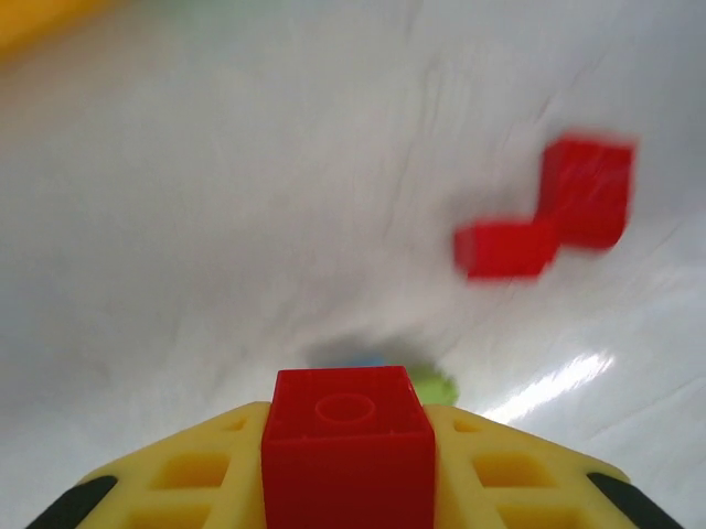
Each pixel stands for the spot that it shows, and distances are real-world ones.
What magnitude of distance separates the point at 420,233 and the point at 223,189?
91 mm

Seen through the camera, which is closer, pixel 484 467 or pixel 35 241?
pixel 484 467

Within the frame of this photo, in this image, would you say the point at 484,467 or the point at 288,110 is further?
the point at 288,110

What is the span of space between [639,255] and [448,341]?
0.322 feet

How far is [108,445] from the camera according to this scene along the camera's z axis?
0.618 feet

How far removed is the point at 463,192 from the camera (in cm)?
19.8

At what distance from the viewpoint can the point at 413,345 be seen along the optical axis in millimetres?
194

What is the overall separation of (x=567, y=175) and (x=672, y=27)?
10.0 centimetres

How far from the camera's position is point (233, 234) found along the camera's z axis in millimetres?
194

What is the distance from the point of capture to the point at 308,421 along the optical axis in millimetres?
73

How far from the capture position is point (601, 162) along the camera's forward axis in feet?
0.59

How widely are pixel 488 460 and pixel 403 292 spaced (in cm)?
12.8

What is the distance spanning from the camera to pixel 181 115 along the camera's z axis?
195mm

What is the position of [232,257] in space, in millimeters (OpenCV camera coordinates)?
(-51, -4, 193)

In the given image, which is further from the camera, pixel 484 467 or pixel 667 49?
pixel 667 49

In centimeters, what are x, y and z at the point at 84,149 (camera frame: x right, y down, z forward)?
(-11.8, -5.3, 19.3)

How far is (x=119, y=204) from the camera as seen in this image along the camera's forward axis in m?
0.19

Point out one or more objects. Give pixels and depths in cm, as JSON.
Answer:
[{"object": "small red lego", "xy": [348, 441], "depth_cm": 6.8}]
